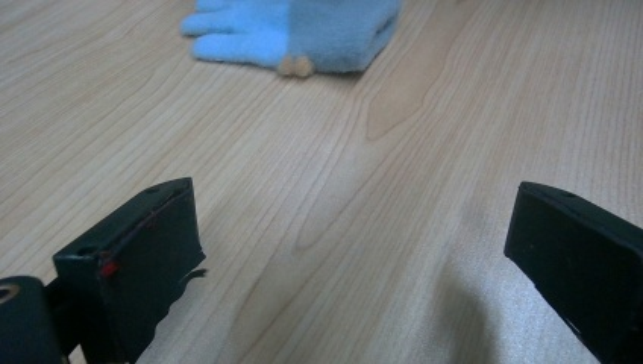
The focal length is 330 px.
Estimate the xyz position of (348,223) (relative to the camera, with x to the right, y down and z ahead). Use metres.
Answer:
(0.010, 0.016, 0.125)

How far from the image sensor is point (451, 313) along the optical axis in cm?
10.4

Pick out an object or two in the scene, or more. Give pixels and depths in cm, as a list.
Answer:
- blue glove [296, 35]: 17.4 cm

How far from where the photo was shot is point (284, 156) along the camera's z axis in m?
0.14

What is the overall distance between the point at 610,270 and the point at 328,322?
2.89 inches

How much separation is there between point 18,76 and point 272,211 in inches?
7.40

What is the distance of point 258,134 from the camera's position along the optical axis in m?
0.15

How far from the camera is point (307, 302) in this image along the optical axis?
109 millimetres

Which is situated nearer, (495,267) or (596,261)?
(596,261)

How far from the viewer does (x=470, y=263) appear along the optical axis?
113mm

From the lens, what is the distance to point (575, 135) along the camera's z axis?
0.14 meters

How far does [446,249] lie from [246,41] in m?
0.15

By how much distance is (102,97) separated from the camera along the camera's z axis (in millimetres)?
177

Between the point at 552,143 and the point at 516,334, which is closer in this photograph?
the point at 516,334

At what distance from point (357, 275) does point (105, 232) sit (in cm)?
7.7

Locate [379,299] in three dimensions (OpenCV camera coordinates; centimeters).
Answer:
(1.9, 3.9, 10.8)

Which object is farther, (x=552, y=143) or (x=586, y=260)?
(x=552, y=143)

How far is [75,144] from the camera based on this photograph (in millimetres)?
158
